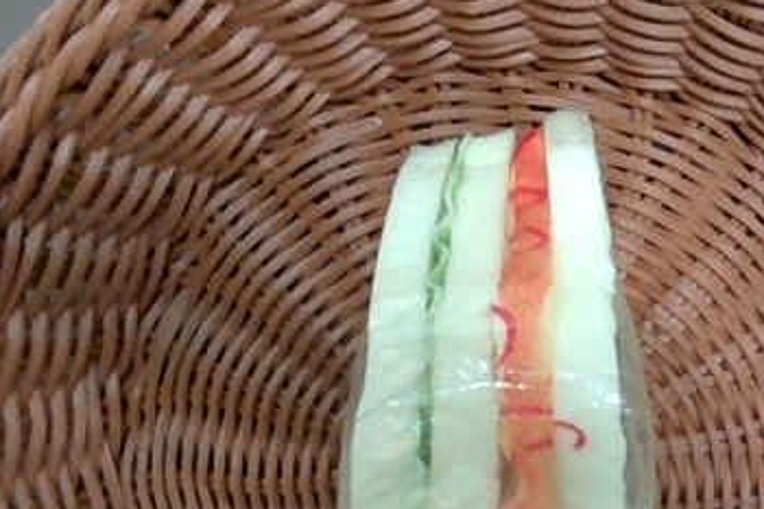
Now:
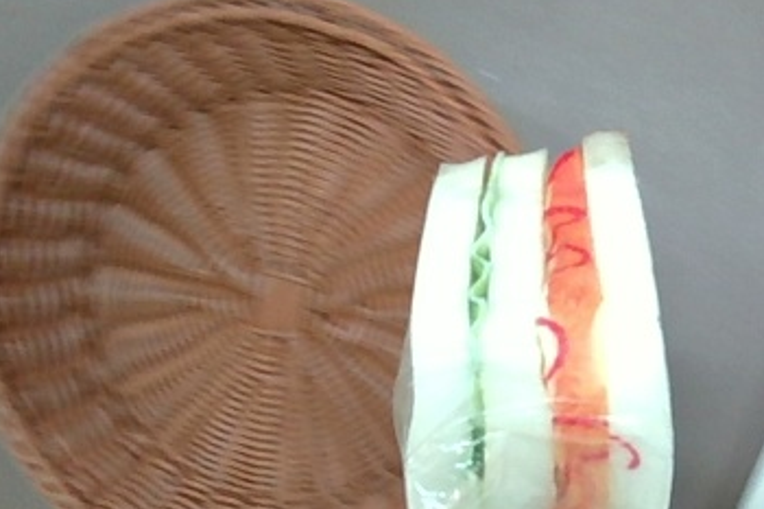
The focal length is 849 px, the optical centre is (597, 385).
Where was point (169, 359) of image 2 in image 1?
[261, 503]
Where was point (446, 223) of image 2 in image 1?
moved
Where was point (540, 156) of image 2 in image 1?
moved
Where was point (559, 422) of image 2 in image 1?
moved
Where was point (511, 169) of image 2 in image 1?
moved
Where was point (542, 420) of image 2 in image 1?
moved
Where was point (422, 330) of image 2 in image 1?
moved
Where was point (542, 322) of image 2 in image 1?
moved
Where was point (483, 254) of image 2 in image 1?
moved
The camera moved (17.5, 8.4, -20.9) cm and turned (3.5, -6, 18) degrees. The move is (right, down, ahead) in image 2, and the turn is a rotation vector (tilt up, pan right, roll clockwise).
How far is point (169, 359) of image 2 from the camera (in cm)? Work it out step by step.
In image 1: (261, 503)
Lens distortion: small
With the camera's turn undone = (261, 503) rotated by (-3.5, 6, -18) degrees = (414, 634)
Parallax in y = 634 - 359 = 275 px
Pixels from centre = 634 - 385 = 249 px
Depth = (focal length * move down - pixels from centre * move ahead) / parallax = (849 * 8.4 - 249 * (-20.9)) / 275 = (7131.6 - (-5204.1)) / 275 = 12335.7 / 275 = 44.9 cm
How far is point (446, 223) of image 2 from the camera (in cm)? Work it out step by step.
In image 1: it moved, so can't triangulate
Estimated depth ≈ 17.5 cm
